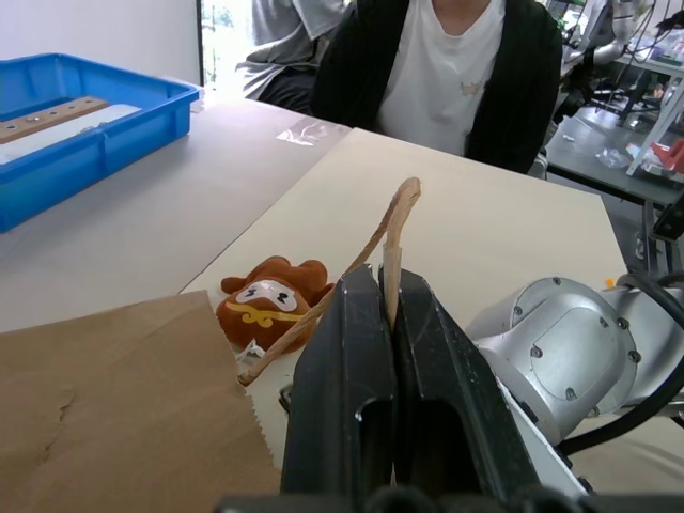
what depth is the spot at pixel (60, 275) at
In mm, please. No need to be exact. 341 millimetres
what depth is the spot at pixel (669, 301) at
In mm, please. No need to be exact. 198 millimetres
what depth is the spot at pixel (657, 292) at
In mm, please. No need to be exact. 203 millimetres
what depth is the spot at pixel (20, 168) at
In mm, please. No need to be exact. 356 millimetres
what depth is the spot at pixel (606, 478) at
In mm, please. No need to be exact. 261 millimetres
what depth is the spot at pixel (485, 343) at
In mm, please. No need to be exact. 185 millimetres
